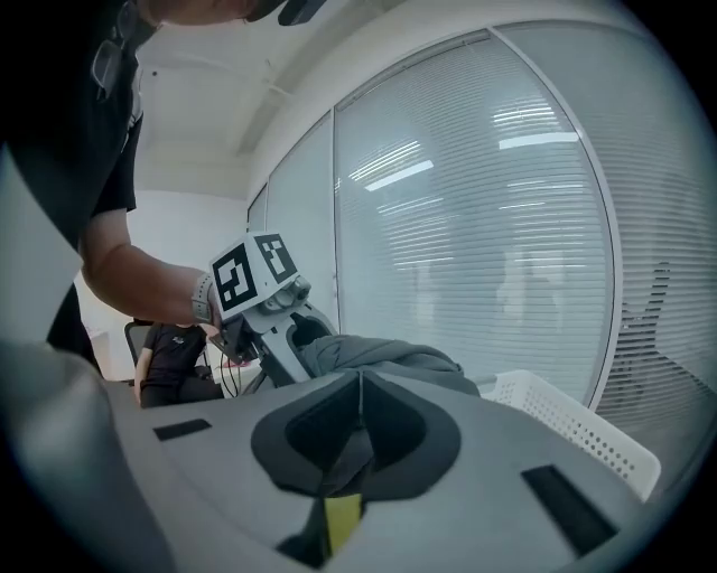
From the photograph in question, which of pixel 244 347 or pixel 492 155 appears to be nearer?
pixel 244 347

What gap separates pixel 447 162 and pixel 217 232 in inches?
104.64

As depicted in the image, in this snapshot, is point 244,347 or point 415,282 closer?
point 244,347

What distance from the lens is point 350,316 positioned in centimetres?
84.1

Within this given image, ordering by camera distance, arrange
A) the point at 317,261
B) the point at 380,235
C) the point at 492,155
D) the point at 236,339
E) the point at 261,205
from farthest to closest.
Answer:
the point at 261,205 → the point at 317,261 → the point at 380,235 → the point at 492,155 → the point at 236,339

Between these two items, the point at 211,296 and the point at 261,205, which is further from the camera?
the point at 261,205

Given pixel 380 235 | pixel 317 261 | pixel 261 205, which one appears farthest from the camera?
pixel 261 205

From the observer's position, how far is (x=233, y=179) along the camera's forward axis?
1951mm

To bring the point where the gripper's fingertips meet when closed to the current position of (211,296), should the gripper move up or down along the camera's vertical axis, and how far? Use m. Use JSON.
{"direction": "up", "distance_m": 0.041}

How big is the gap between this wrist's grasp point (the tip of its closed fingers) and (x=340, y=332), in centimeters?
80.8

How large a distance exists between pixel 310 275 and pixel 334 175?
609 mm

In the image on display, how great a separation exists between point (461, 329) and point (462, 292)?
126mm

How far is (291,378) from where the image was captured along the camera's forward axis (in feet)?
0.48

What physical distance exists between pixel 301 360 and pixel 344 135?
3.712ft

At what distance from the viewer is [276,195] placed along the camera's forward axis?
137.6 centimetres

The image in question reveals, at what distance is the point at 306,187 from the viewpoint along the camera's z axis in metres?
1.04

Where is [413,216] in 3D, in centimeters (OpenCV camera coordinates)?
(20.4, -26.1, 59.5)

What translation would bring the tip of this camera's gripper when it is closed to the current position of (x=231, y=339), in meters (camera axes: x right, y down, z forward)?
(-0.131, 0.005, 0.047)

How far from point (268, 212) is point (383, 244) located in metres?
1.41

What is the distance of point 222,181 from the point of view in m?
1.84

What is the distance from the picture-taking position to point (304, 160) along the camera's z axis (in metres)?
1.06

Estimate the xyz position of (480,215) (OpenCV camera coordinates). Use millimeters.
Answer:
(381, -223, 448)

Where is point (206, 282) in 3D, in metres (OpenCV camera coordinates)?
(-0.180, -0.004, 0.160)

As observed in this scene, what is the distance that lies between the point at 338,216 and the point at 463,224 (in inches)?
23.40

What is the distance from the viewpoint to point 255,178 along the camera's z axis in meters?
1.81

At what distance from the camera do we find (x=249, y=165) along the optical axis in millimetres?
2084

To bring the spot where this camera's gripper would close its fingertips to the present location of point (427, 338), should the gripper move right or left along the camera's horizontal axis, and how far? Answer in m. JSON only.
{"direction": "right", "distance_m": 0.260}
